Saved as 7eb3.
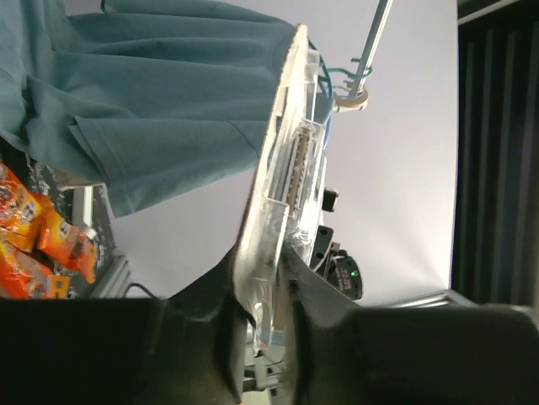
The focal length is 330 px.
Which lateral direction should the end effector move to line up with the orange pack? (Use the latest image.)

left

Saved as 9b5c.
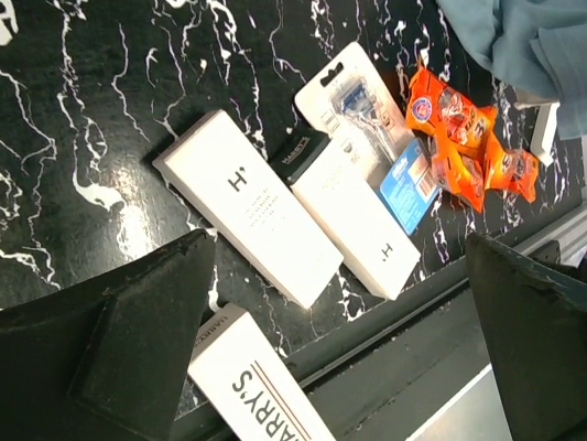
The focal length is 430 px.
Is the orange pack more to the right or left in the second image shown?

right

